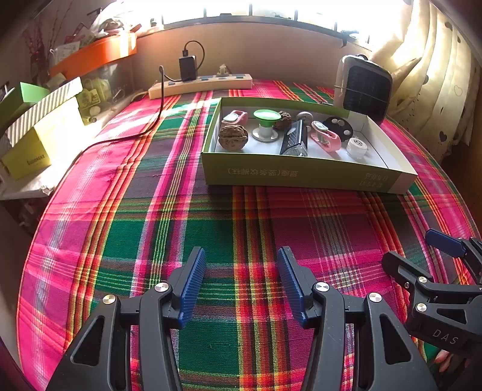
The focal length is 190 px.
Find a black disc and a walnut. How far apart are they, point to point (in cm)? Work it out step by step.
Black disc: at (339, 126), depth ≈ 22.0 cm
Walnut: at (233, 137), depth ≈ 18.5 cm
Offset in the image plane ≈ 15.2 cm
Depth offset = 22.0 - 18.5 = 3.5 cm
Straight-line distance = √(offset in the image plane² + depth offset²) = √(15.2² + 3.5²) = 15.6 cm
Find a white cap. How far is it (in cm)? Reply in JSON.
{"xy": [357, 147], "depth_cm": 19.2}
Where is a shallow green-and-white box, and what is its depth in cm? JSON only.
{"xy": [301, 176], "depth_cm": 15.6}
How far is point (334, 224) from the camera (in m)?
0.144
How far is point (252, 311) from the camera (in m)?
0.103
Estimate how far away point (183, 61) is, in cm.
32.6
